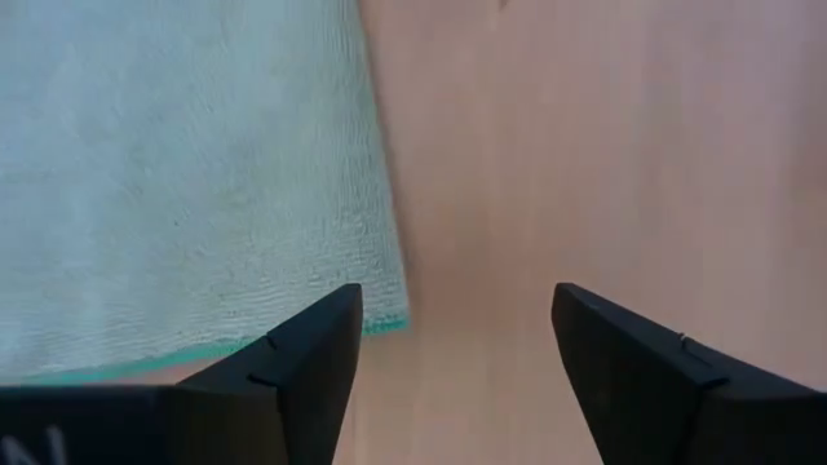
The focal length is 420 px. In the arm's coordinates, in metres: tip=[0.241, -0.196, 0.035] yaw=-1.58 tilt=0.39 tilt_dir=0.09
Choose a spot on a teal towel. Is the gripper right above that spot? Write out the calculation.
Teal towel: pixel (197, 211)
Going straight down, the gripper lands at: (451, 294)
Offset right in the picture ≈ -0.095 m
Offset up in the picture ≈ 0.031 m
Picture right, in the arm's axes = (cos(yaw), sin(yaw)) = (cos(-1.58), sin(-1.58)) = (-0.009, -1.000)
Picture up, in the arm's axes = (-sin(yaw), cos(yaw)) = (1.000, -0.009)
Move = offset right × picture right + offset up × picture up = -0.095 × (-0.009, -1.000) + 0.031 × (1.000, -0.009) = (0.032, 0.095) m
Goal = tip + move = (0.241, -0.196) + (0.032, 0.095) = (0.273, -0.101) m
Length of the move = √(0.032² + 0.095²) = 0.100 m
Lined up (within 0.02 m)? 0.100 ≥ 0.02, so no
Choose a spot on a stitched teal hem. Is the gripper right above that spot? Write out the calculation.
Stitched teal hem: pixel (380, 324)
Going straight down, the gripper lands at: (451, 294)
Offset right in the picture ≈ -0.026 m
Offset up in the picture ≈ -0.011 m
Picture right, in the arm's axes = (cos(yaw), sin(yaw)) = (cos(-1.58), sin(-1.58)) = (-0.009, -1.000)
Picture up, in the arm's axes = (-sin(yaw), cos(yaw)) = (1.000, -0.009)
Move = offset right × picture right + offset up × picture up = -0.026 × (-0.009, -1.000) + (-0.011) × (1.000, -0.009) = (-0.011, 0.026) m
Goal = tip + move = (0.241, -0.196) + (-0.011, 0.026) = (0.230, -0.170) m
Length of the move = √((-0.011)² + 0.026²) = 0.028 m
Lined up (within 0.02 m)? 0.028 ≥ 0.02, so no
